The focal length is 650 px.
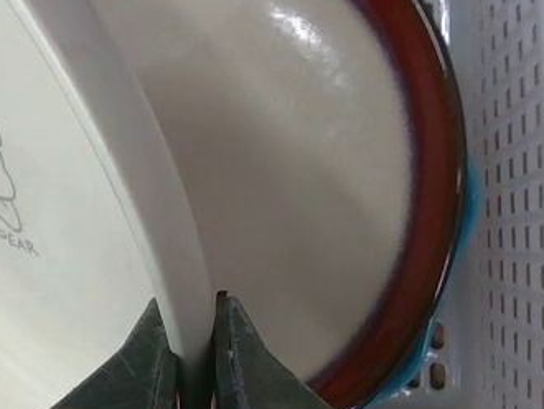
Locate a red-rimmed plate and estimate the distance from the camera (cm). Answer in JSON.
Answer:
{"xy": [323, 122], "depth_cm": 20.9}

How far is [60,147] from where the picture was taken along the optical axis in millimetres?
149

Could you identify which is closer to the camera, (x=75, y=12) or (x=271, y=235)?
(x=75, y=12)

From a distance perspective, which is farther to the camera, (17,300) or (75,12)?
(17,300)

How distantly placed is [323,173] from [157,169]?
4.36 inches

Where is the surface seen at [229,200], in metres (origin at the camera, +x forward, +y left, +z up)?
(0.219, 0.014, 0.001)

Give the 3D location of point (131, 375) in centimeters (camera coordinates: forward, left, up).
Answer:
(9.3, 2.1, -2.5)

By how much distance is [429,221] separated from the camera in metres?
0.19

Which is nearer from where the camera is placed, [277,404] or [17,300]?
[277,404]

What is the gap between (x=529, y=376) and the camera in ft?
0.59

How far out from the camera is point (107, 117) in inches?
3.72

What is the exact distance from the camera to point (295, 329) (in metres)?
0.21

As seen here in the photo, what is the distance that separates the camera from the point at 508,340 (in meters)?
0.20

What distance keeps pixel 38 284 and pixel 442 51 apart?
5.28 inches

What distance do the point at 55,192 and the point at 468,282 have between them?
0.513 ft

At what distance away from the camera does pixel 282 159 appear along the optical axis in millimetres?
214

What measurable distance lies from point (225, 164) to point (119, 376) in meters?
0.13

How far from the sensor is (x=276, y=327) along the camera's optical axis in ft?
0.70
